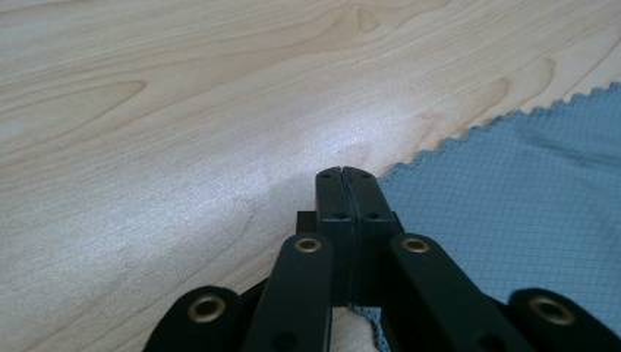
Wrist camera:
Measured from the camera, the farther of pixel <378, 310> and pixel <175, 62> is pixel <175, 62>.
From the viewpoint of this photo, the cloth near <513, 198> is 13.0 cm away.
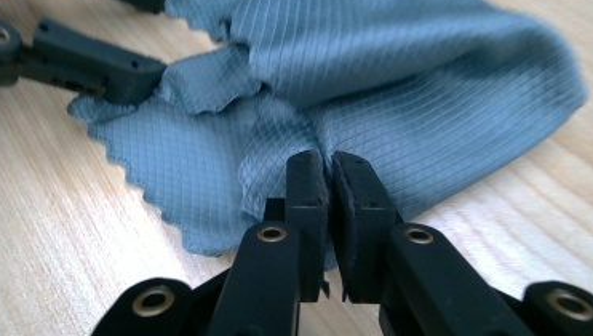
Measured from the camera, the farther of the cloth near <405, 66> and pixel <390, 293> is the cloth near <405, 66>.
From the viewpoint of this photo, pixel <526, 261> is 11.4 cm away.
